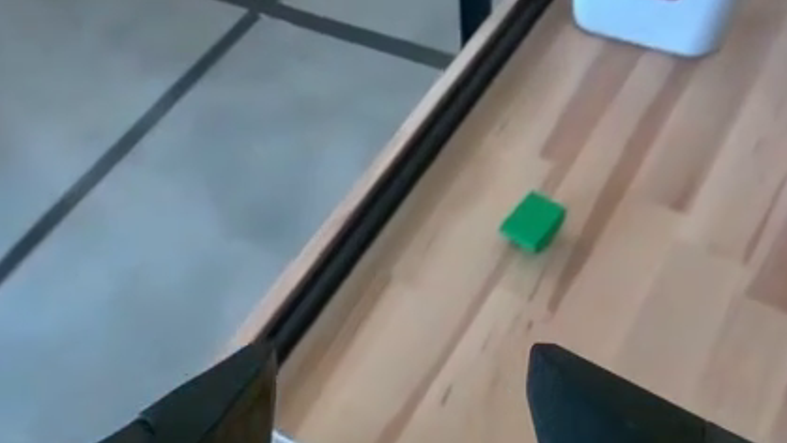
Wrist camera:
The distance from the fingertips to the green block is 33.5 cm.
